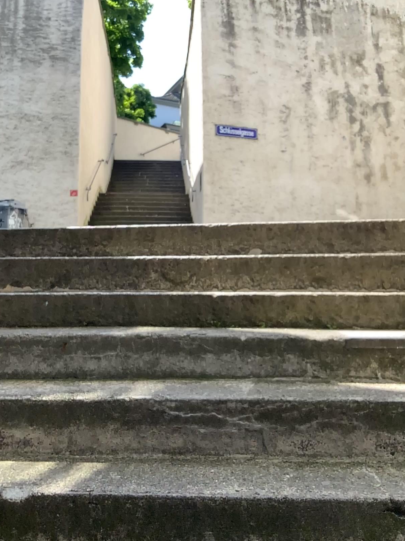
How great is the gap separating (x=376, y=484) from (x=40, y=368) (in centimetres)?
118

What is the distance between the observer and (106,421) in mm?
1672

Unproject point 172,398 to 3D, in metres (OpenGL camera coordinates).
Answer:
(-0.09, -0.39, -1.66)

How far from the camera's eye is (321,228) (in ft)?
8.91

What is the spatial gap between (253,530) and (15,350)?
1.11 meters

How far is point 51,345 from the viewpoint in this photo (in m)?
2.00

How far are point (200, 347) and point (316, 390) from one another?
0.47m

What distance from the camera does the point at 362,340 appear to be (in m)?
1.92

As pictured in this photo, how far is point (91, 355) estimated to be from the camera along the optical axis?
198 cm

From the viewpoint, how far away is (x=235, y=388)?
69.4 inches

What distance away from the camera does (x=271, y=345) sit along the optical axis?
1953 mm

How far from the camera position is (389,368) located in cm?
189

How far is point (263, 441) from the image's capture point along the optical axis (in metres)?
1.62

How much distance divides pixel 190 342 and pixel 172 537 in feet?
2.44

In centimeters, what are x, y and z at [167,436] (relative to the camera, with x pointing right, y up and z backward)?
(-11, -50, -164)

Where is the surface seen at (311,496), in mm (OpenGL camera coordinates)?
(264, -549, -1338)

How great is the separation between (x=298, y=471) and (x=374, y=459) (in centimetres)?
24
